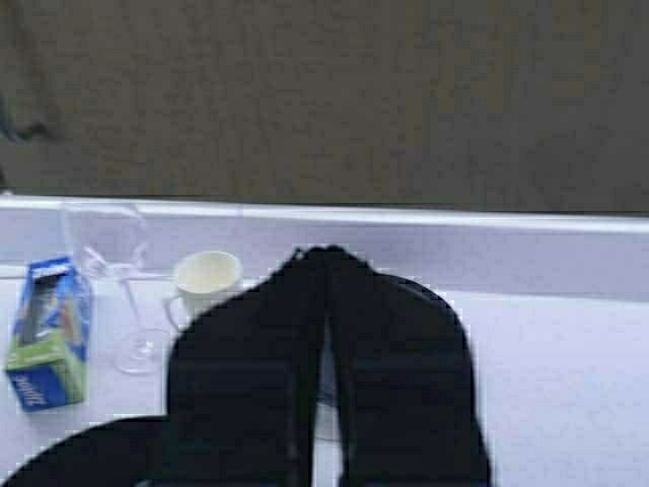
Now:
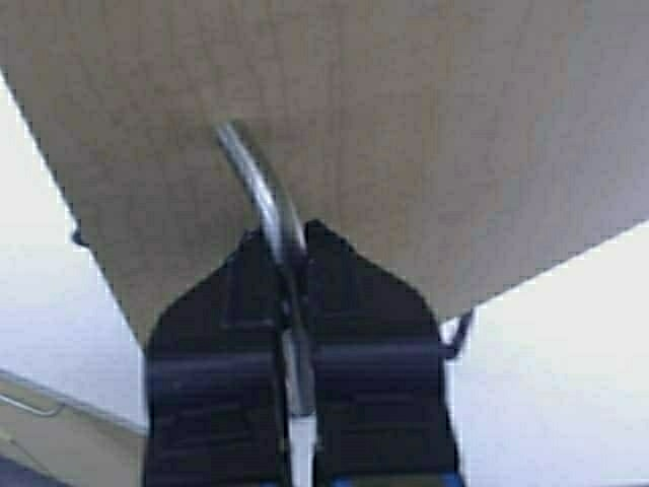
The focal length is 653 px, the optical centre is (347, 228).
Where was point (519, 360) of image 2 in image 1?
out of view
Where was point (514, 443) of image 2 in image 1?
out of view
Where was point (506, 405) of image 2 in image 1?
out of view
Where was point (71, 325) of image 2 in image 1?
out of view
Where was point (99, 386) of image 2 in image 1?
out of view
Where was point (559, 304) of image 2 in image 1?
out of view
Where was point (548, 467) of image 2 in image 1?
out of view
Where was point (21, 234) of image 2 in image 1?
out of view
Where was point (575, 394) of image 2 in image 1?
out of view
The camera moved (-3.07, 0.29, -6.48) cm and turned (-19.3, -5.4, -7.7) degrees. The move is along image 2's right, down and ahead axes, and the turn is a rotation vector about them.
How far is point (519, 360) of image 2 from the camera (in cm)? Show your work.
Same point in image 1: out of view, so can't triangulate
Estimated depth ~ 58.7 cm
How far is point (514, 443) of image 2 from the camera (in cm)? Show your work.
Same point in image 1: out of view, so can't triangulate
Estimated depth ~ 54.1 cm
